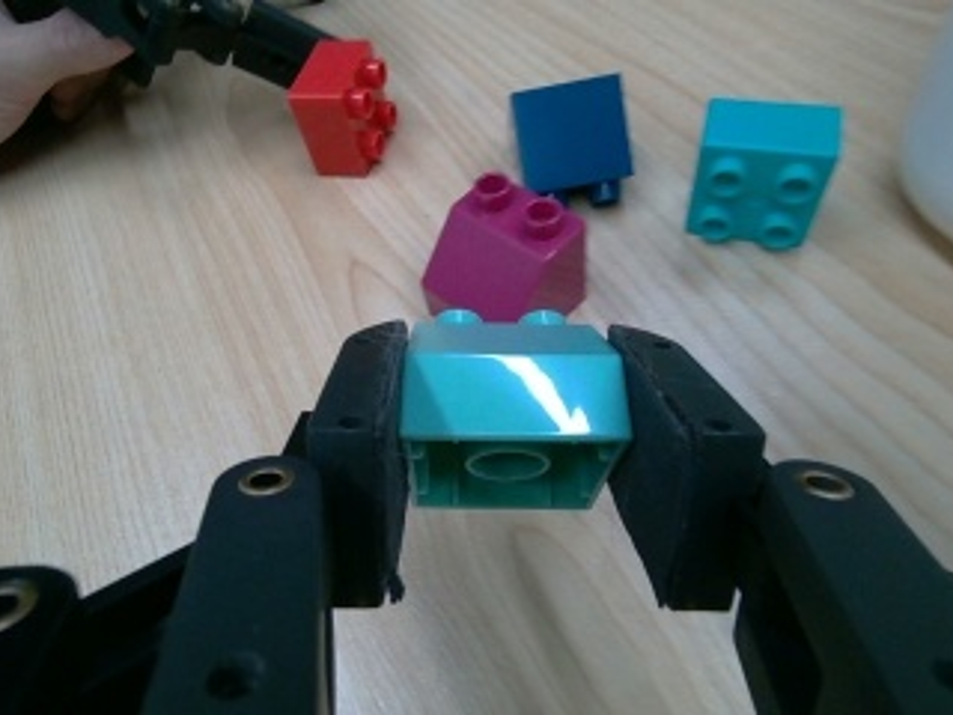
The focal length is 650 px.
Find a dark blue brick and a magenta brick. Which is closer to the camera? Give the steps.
Dark blue brick: pixel (573, 135), depth ≈ 18.2 cm
Magenta brick: pixel (510, 245), depth ≈ 15.6 cm
Depths: 15.6 < 18.2
Closer: magenta brick
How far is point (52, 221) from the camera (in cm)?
23.7
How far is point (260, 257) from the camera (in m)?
0.208
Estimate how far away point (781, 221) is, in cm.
16.6
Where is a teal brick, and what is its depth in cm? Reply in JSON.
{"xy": [513, 418], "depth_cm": 9.2}
